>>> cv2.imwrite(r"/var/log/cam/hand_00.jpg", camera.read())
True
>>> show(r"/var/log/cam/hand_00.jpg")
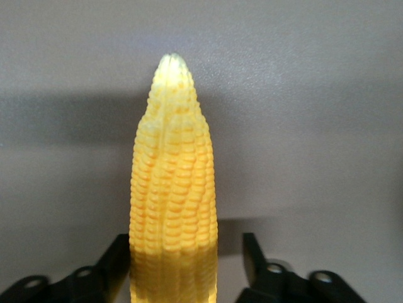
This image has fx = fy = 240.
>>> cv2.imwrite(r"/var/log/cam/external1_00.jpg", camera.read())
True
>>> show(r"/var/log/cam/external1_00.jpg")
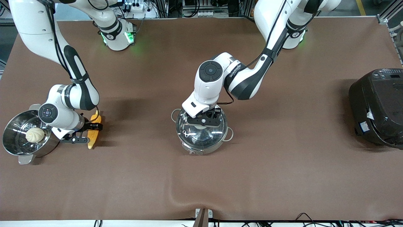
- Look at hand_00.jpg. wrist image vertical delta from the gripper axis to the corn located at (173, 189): Up 0.047 metres.
